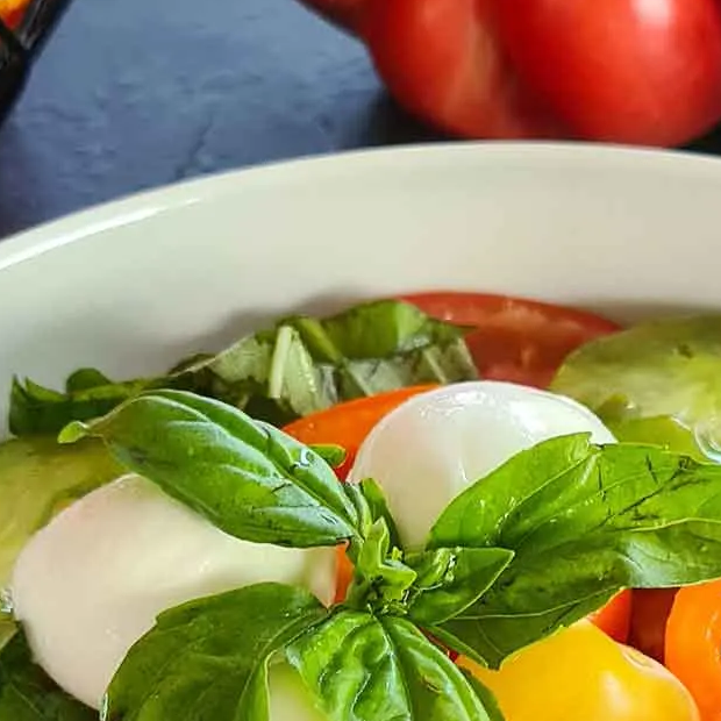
[request] Need to know how long the mozzarella ball at (133, 578) is before moving on.
[reply] 3.6cm
